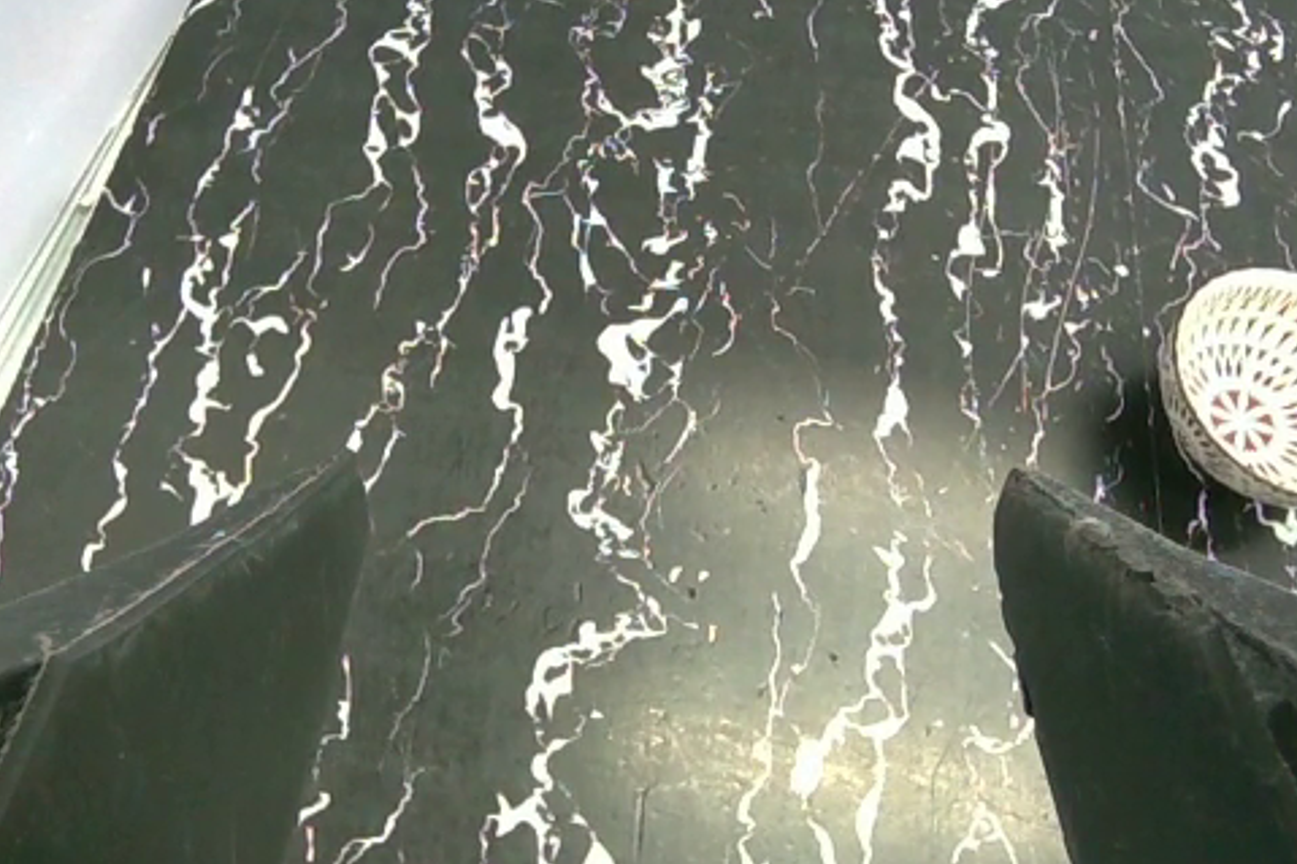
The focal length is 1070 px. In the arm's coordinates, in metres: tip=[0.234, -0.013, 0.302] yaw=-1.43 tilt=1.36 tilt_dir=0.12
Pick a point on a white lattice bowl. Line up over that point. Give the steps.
White lattice bowl: pixel (1290, 391)
Going straight down, the gripper lands at: (590, 758)
Gap right in the image ≈ 0.318 m
Gap up in the image ≈ 0.166 m
Image right, in the arm's axes = (cos(yaw), sin(yaw)) = (cos(-1.43), sin(-1.43)) = (0.140, -0.990)
Image up, in the arm's axes = (-sin(yaw), cos(yaw)) = (0.990, 0.140)
Move = gap right * image right + gap up * image up = 0.318 * (0.140, -0.990) + 0.166 * (0.990, 0.140) = (0.209, -0.292) m
New position = tip + move = (0.234, -0.013) + (0.209, -0.292) = (0.443, -0.305) m
Length of the move = sqrt(0.209^2 + (-0.292)^2) = 0.359 m
Already lined up (within 0.02 m)? 0.359 >= 0.02, so no
